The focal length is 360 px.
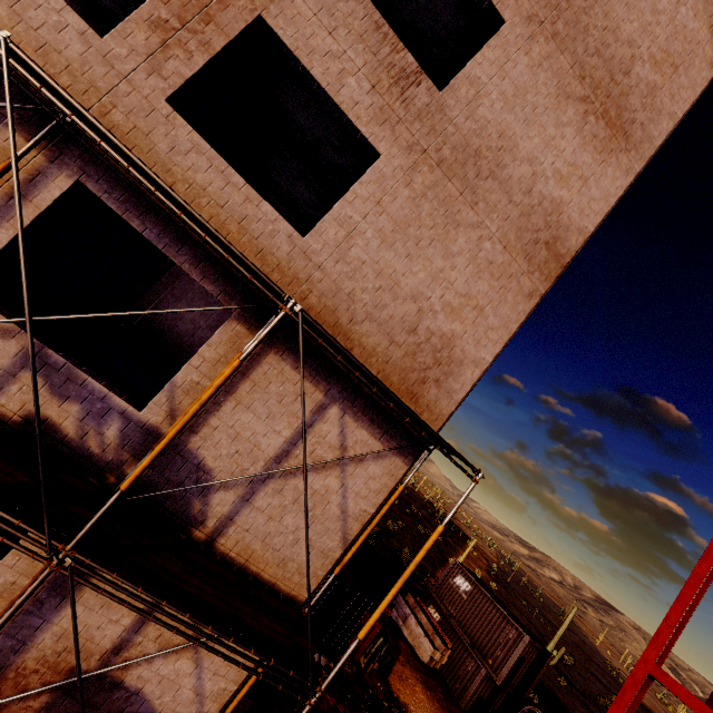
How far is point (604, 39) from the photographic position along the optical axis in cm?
799

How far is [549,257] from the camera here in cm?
797

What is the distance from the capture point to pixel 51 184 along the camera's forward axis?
524 cm

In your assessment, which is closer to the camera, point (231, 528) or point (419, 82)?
point (231, 528)

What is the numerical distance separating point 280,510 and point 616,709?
470 inches

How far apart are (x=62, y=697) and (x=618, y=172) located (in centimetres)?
1493

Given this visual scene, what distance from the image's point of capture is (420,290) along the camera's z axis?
7.10 meters

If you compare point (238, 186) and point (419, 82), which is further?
point (419, 82)

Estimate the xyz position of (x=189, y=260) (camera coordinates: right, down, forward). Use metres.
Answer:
(-2.73, -1.58, 5.85)

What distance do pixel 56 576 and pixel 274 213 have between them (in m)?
6.83

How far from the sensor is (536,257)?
787 centimetres

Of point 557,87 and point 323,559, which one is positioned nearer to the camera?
point 323,559

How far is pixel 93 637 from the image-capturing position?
582cm

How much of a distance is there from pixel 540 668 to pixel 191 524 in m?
21.4

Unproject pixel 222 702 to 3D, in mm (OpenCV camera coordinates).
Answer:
(-2455, 6326, 6520)

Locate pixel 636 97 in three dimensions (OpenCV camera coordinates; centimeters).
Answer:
(659, -609, 838)

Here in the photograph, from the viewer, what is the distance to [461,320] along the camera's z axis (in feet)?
24.4

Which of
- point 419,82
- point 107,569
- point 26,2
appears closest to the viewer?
point 107,569

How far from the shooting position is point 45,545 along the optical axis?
4062 mm

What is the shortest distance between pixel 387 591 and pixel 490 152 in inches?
994

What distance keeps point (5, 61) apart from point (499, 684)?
25.2 meters

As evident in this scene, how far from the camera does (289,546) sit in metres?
6.68

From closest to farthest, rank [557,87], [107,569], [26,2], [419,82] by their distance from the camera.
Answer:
[107,569] → [26,2] → [419,82] → [557,87]
